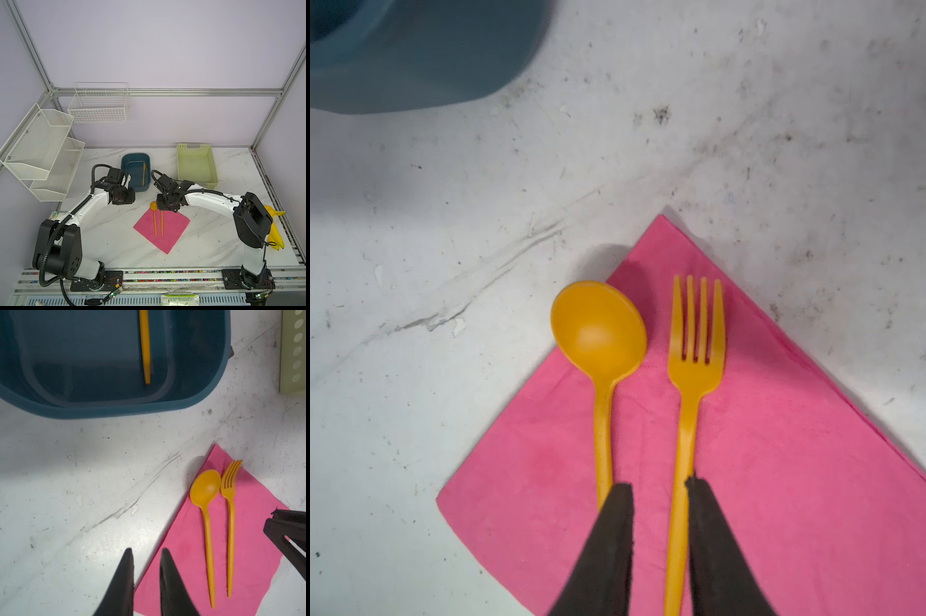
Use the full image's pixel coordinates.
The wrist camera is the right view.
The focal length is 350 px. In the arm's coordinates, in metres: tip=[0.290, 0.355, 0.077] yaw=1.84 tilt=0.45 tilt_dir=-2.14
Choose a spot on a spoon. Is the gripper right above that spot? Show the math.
Spoon: at (599, 335)
Where the gripper would land: (689, 416)
Error right in the image ≈ -0.036 m
Error up in the image ≈ 0.030 m
Image right, in the arm's axes = (cos(yaw), sin(yaw)) = (cos(1.84), sin(1.84)) = (-0.266, 0.964)
Image up, in the arm's axes = (-sin(yaw), cos(yaw)) = (-0.964, -0.266)
Move = error right * image right + error up * image up = -0.036 * (-0.266, 0.964) + 0.030 * (-0.964, -0.266) = (-0.019, -0.043) m
Goal = tip + move = (0.290, 0.355) + (-0.019, -0.043) = (0.271, 0.312) m
Distance to move = sqrt((-0.019)^2 + (-0.043)^2) = 0.047 m
Lined up (within 0.02 m)? 0.047 >= 0.02, so no
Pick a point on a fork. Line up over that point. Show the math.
Fork: at (695, 343)
Where the gripper would land: (689, 416)
Error right in the image ≈ 0.001 m
Error up in the image ≈ 0.028 m
Image right, in the arm's axes = (cos(yaw), sin(yaw)) = (cos(1.84), sin(1.84)) = (-0.266, 0.964)
Image up, in the arm's axes = (-sin(yaw), cos(yaw)) = (-0.964, -0.266)
Move = error right * image right + error up * image up = 0.001 * (-0.266, 0.964) + 0.028 * (-0.964, -0.266) = (-0.027, -0.006) m
Goal = tip + move = (0.290, 0.355) + (-0.027, -0.006) = (0.263, 0.349) m
Distance to move = sqrt((-0.027)^2 + (-0.006)^2) = 0.028 m
Lined up before moving (within 0.02 m)? 0.028 >= 0.02, so no
